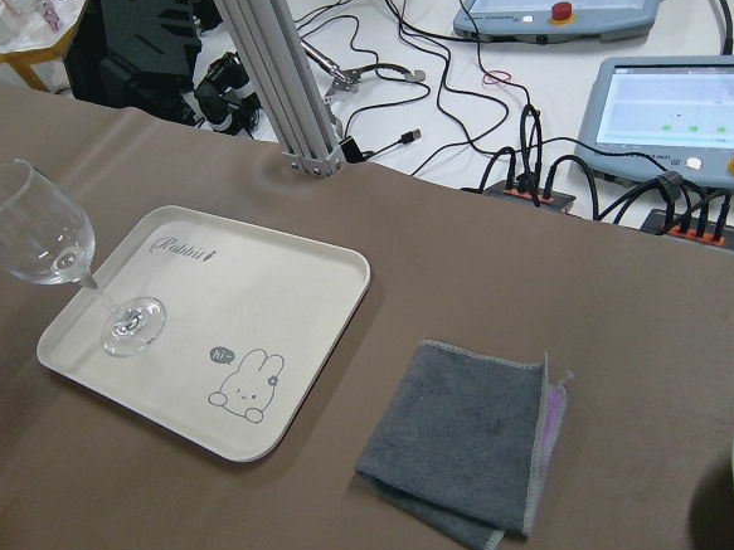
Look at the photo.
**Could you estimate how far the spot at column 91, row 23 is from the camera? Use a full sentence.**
Seen from the camera, the spot at column 91, row 23 lies at a depth of 99 centimetres.

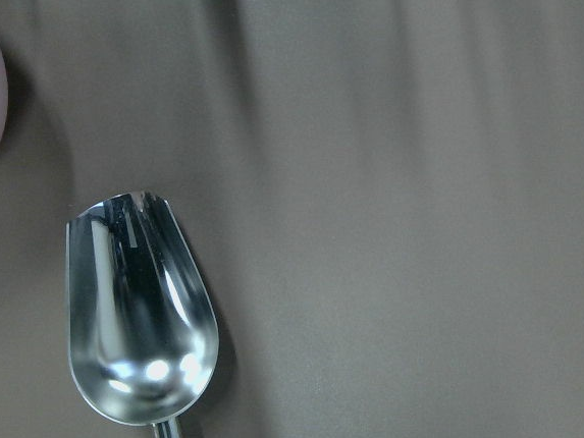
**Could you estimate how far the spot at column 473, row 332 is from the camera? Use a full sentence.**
Seen from the camera, the spot at column 473, row 332 lies at a depth of 33 centimetres.

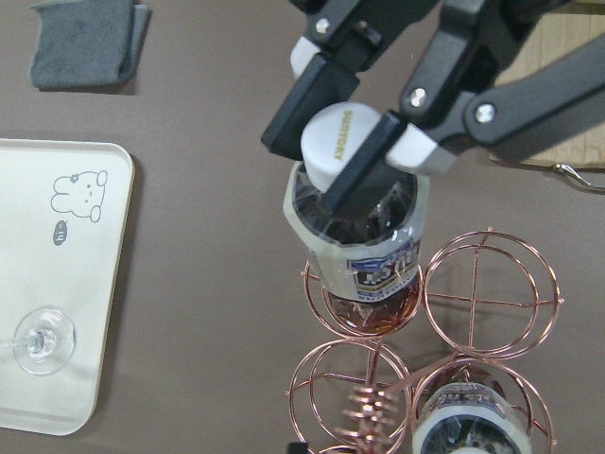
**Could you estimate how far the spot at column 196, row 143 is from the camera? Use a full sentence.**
Seen from the camera, the spot at column 196, row 143 lies at a depth of 49 centimetres.

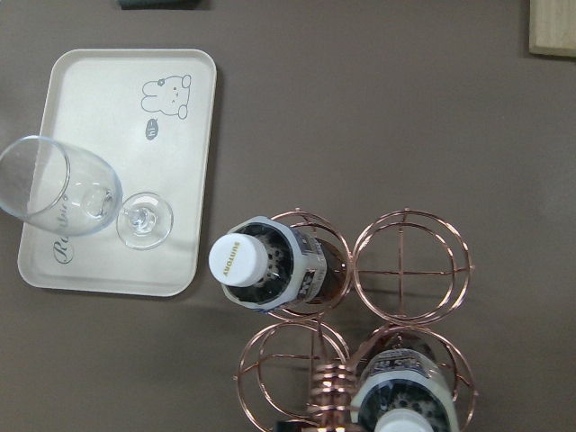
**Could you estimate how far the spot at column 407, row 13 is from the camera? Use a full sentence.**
Seen from the camera, the spot at column 407, row 13 lies at a depth of 52 centimetres.

